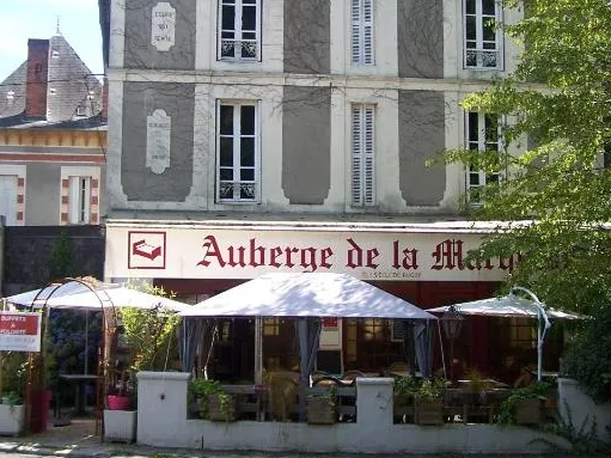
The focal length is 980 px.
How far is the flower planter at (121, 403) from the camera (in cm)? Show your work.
Edges: (105, 404), (133, 404)
True size ≈ 38.4 cm
Size in the image = 133 − 105 = 28 px
Depth = focal length × true size / size in the image = 980 × 38.4 / 28 = 1344.0 cm
